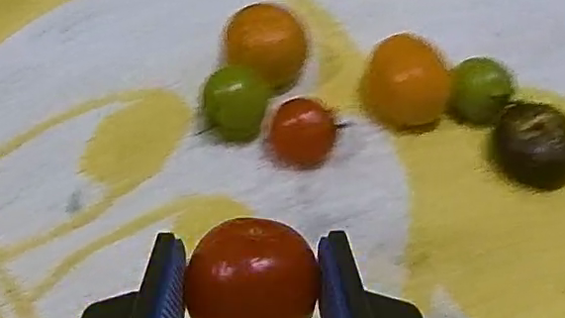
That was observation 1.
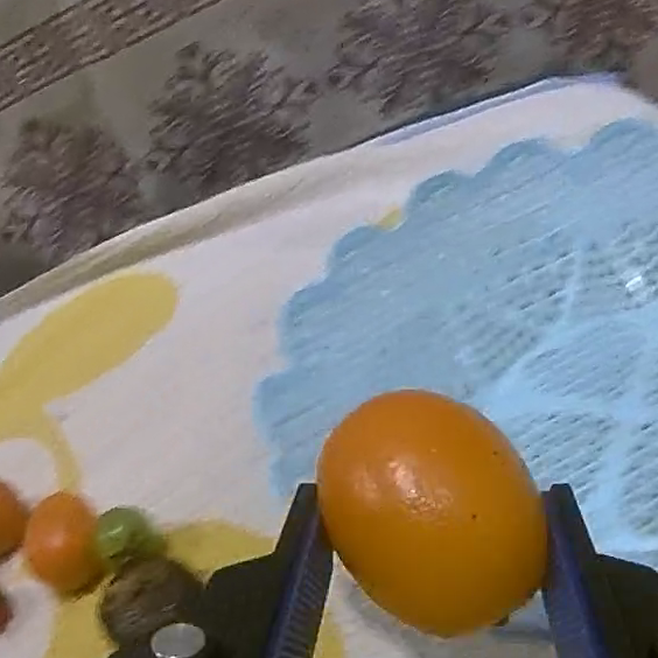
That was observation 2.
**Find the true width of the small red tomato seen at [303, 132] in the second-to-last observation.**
1.0 in

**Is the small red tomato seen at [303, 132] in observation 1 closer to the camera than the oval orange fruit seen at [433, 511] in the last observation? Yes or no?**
no

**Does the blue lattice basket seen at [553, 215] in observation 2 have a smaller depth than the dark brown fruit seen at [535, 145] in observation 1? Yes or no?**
no

